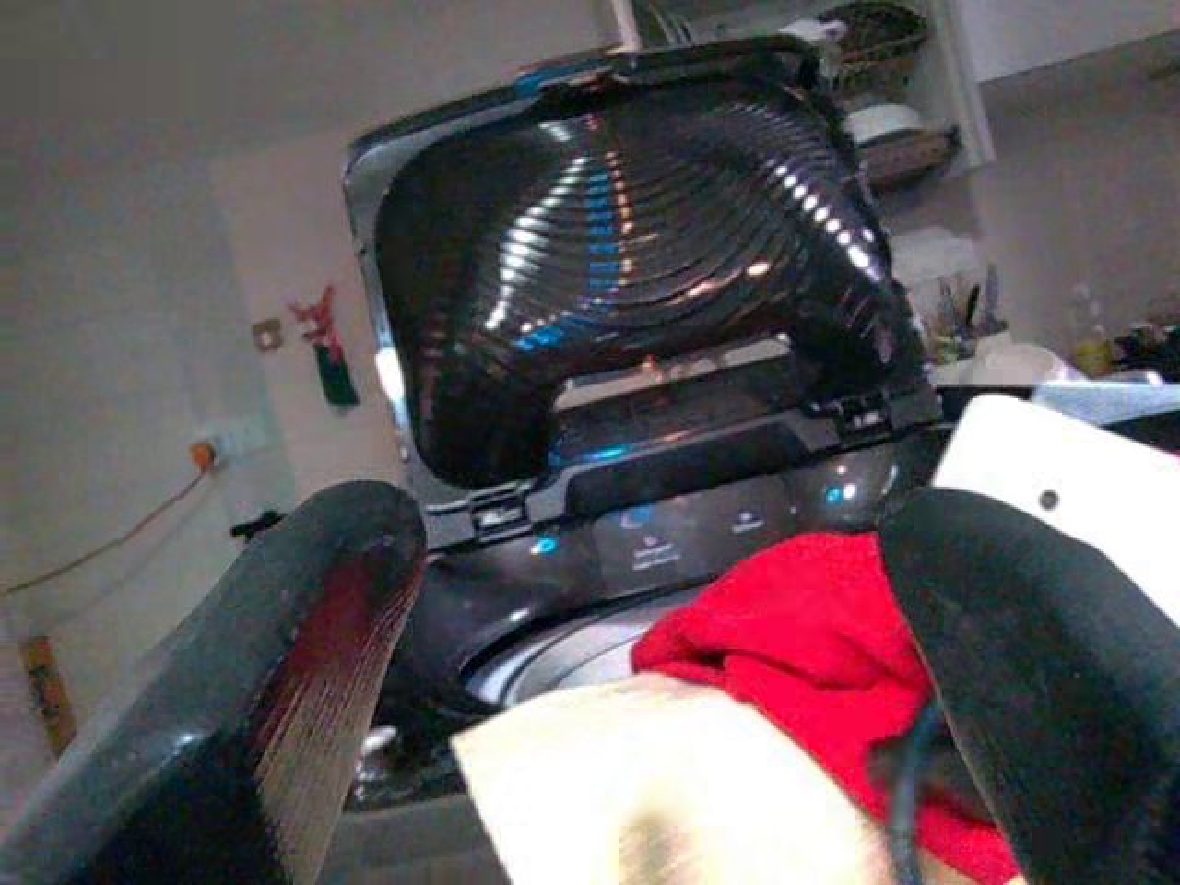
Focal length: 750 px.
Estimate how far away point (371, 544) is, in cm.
8.4
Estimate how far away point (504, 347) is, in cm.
66.2
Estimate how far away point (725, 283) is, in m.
0.666
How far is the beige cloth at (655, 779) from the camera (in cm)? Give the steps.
Physical size ≈ 12.3 cm
Opposite edges: (467, 779), (830, 779)
Size in pixels = 830 − 467 = 363 px
Distance = focal length × physical size ÷ size in pixels = 750 × 12.3 ÷ 363 = 25.4 cm
